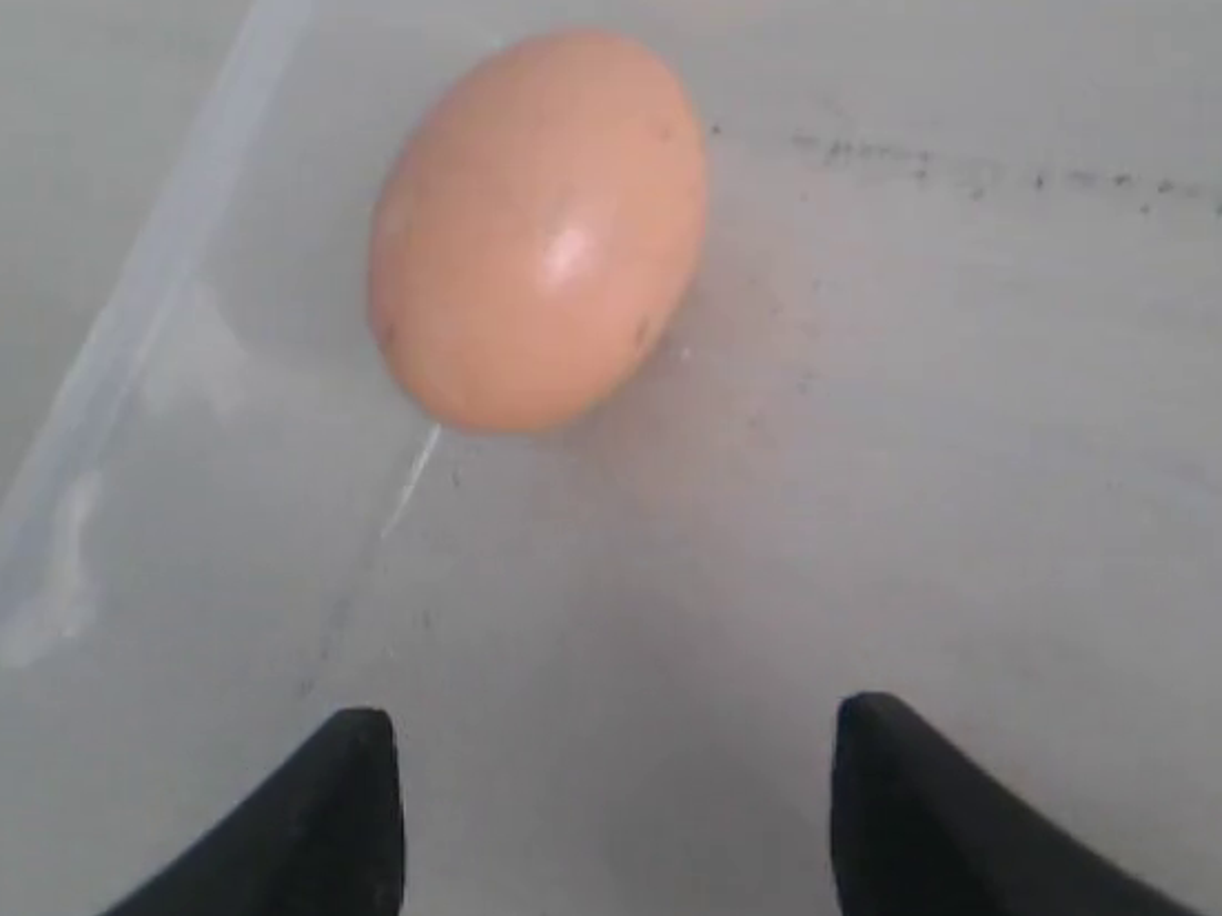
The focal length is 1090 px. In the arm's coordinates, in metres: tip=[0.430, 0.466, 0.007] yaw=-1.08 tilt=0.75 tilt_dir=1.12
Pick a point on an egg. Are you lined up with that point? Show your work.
Egg: at (542, 209)
Going straight down, the gripper lands at: (717, 781)
Gap right in the image ≈ -0.006 m
Gap up in the image ≈ 0.065 m
Image right, in the arm's axes = (cos(yaw), sin(yaw)) = (cos(-1.08), sin(-1.08)) = (0.471, -0.882)
Image up, in the arm's axes = (-sin(yaw), cos(yaw)) = (0.882, 0.471)
Move = gap right · image right + gap up · image up = -0.006 · (0.471, -0.882) + 0.065 · (0.882, 0.471) = (0.055, 0.036) m
Goal = tip + move = (0.430, 0.466) + (0.055, 0.036) = (0.485, 0.502) m
Length of the move = √(0.055² + 0.036²) = 0.066 m
Lined up (within 0.02 m)? 0.066 ≥ 0.02, so no
